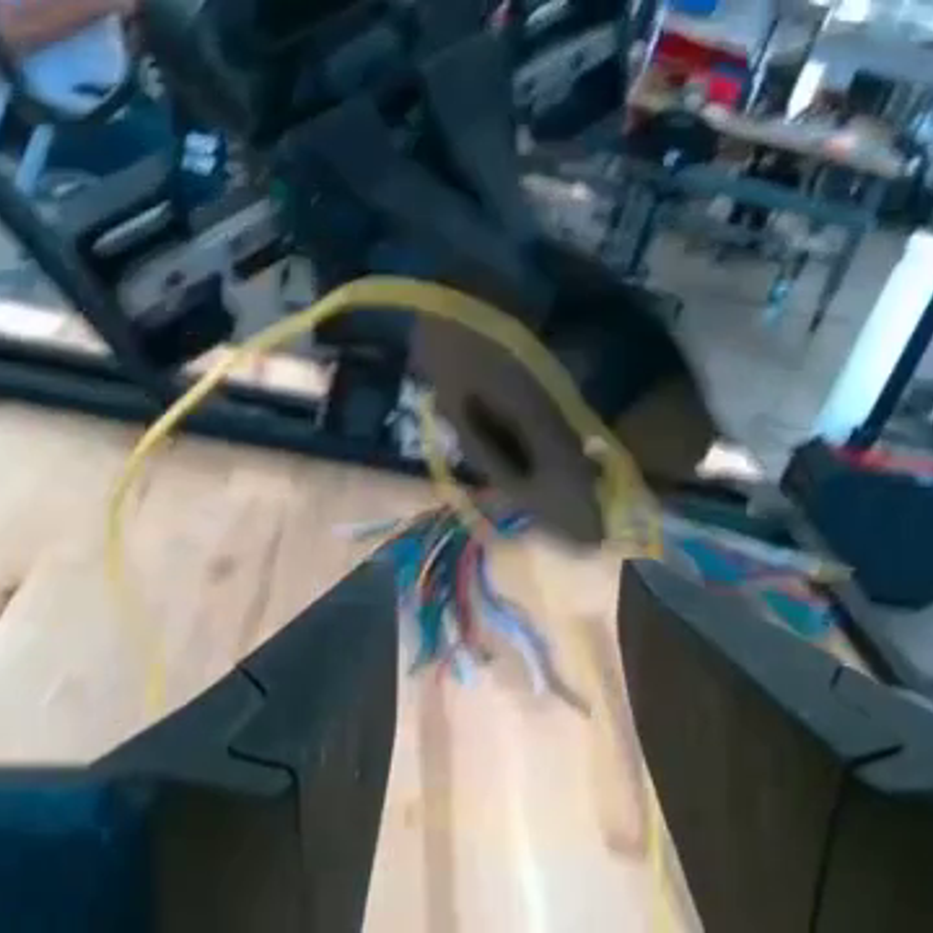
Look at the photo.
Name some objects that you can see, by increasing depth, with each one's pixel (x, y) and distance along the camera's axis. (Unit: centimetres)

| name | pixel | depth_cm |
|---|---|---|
| colorful wire bundle | [457, 615] | 49.6 |
| wooden desk | [846, 149] | 374.4 |
| red box | [724, 73] | 409.0 |

